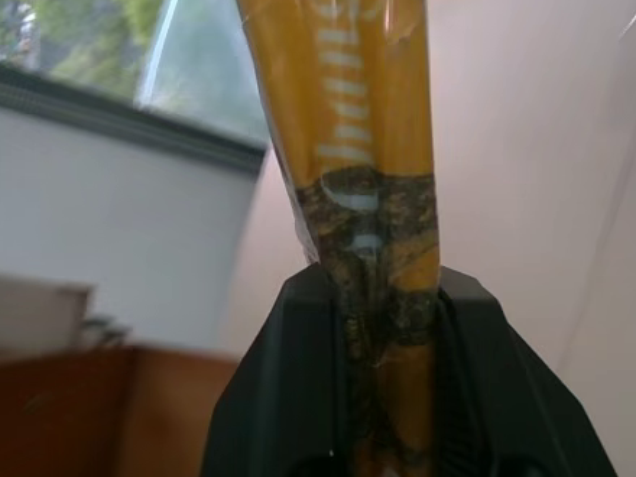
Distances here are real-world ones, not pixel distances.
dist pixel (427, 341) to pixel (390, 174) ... 23 millimeters.
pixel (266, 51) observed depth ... 72 millimeters.
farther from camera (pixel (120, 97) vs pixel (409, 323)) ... Pixel (120, 97).
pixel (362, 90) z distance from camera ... 71 millimeters.
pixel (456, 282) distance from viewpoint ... 81 millimeters.
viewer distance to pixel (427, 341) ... 76 millimeters.
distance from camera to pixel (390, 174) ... 72 millimeters.
